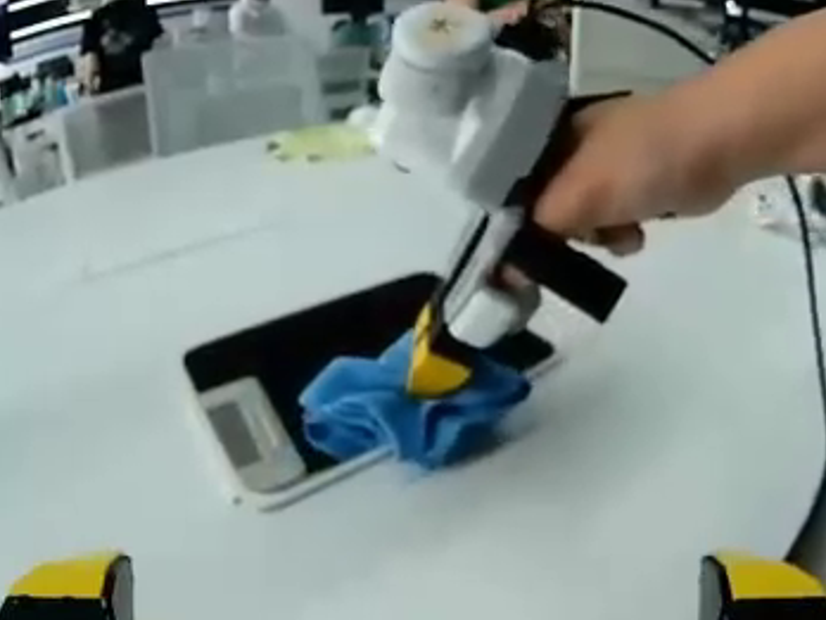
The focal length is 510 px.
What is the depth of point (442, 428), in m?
0.27
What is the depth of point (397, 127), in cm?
18.9
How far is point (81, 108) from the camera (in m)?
1.42
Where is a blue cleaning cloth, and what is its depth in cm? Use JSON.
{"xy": [357, 405], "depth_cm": 26.8}
